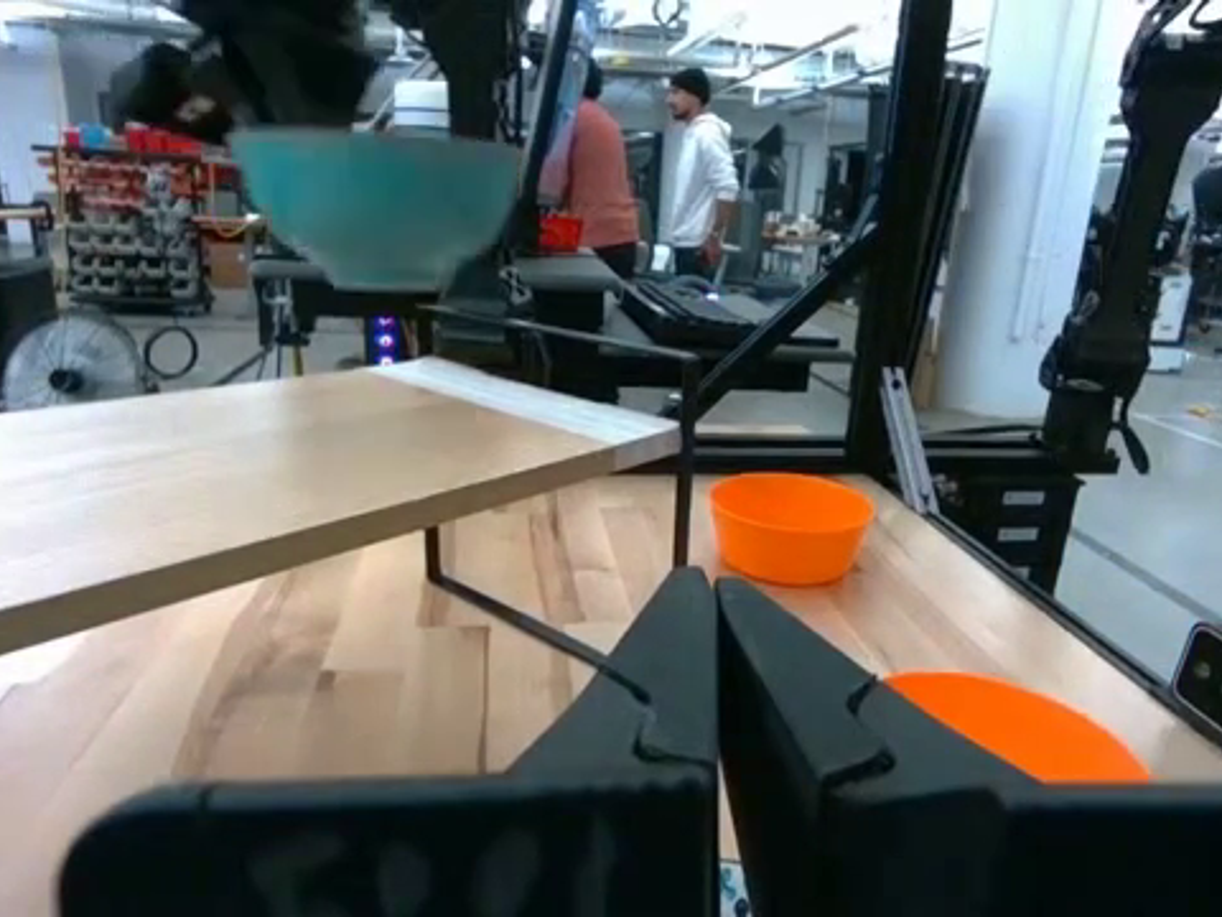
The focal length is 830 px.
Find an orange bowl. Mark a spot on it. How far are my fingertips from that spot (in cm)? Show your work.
Where the fingertips would meet: at (722, 611), depth: about 11.0 cm
Orange bowl: at (787, 536), depth: about 53.4 cm
Ahead = object depth - fingertip depth = 53.4 - 11.0 = 42.4 cm
Right of the fingertips: about 8.2 cm
Down from the fingertips: about 2.6 cm
Distance = sqrt(ahead^2 + right^2 + down^2) = sqrt(42.4^2 + 8.2^2 + 2.6^2) = 43.3 cm
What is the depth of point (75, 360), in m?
2.562
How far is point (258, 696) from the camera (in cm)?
39.7
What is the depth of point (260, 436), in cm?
34.2
